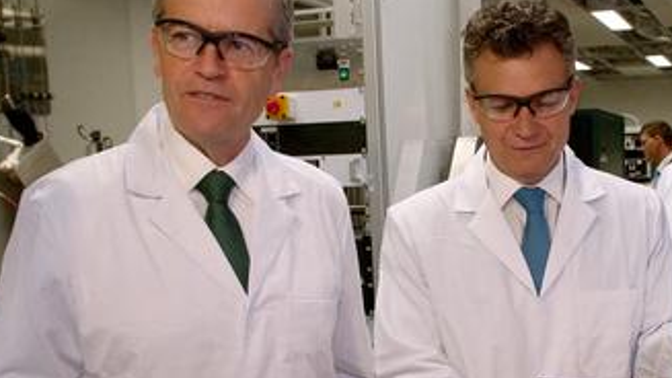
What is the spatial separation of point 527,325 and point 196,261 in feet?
1.81

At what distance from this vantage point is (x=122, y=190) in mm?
1353

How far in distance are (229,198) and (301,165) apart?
0.19 m

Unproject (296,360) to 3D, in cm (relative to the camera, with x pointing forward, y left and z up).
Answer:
(130, 6, -27)

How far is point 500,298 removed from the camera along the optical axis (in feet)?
4.55

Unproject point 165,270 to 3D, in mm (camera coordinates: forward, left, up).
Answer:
(1292, 254, -124)

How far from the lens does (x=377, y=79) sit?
2.48 metres

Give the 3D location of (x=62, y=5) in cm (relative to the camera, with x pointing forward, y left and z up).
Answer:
(536, 163, 111)

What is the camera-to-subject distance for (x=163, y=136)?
1403 millimetres

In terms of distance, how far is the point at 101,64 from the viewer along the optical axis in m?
5.59

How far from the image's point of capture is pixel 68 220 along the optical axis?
1.31 meters

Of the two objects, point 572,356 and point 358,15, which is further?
point 358,15

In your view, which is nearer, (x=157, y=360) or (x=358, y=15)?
(x=157, y=360)

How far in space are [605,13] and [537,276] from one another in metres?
7.20

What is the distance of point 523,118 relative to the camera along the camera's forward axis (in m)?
1.38

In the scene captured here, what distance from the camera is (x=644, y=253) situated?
4.70ft

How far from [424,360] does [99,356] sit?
51 cm

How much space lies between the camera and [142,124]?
1.43 metres

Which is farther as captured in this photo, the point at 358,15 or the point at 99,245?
the point at 358,15

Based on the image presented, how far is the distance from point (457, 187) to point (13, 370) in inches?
30.4

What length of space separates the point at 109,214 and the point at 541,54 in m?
0.73
